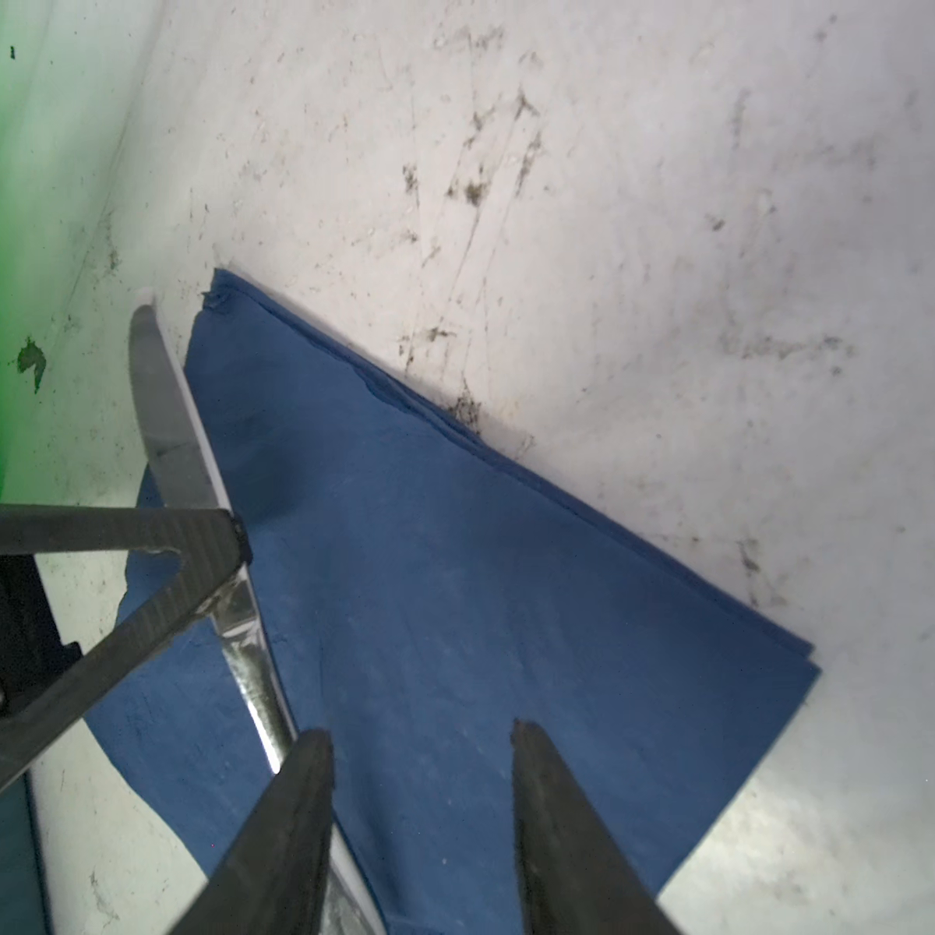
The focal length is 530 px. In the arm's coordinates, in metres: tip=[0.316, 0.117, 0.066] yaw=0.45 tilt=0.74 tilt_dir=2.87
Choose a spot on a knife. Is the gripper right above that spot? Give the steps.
Knife: at (181, 462)
Spot straight below the gripper: (512, 664)
Offset right in the image ≈ -0.124 m
Offset up in the image ≈ 0.048 m
Image right, in the arm's axes = (cos(yaw), sin(yaw)) = (cos(0.45), sin(0.45)) = (0.900, 0.435)
Image up, in the arm's axes = (-sin(yaw), cos(yaw)) = (-0.435, 0.900)
Move = offset right · image right + offset up · image up = -0.124 · (0.900, 0.435) + 0.048 · (-0.435, 0.900) = (-0.132, -0.011) m
New position = tip + move = (0.316, 0.117) + (-0.132, -0.011) = (0.184, 0.106) m
Distance to move = √((-0.132)² + (-0.011)²) = 0.132 m
Lined up (within 0.02 m)? 0.132 ≥ 0.02, so no
